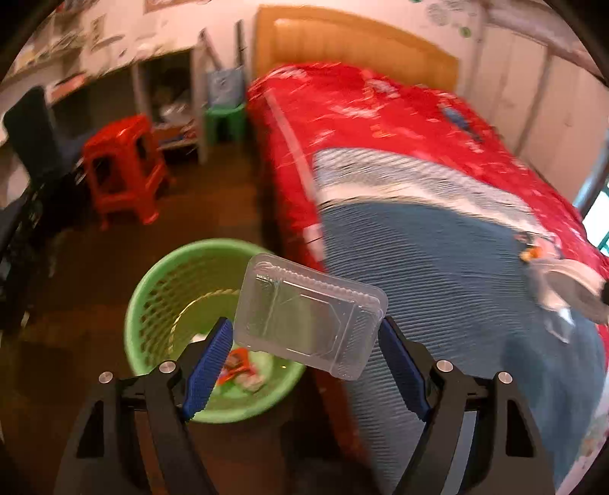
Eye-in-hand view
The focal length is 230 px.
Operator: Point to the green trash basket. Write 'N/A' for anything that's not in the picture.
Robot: (164, 282)
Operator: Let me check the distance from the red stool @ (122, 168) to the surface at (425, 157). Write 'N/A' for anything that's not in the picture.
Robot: Approximately 1.088 m.
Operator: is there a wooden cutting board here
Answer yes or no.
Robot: No.
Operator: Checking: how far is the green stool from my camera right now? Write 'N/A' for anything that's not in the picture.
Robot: 1.381 m.
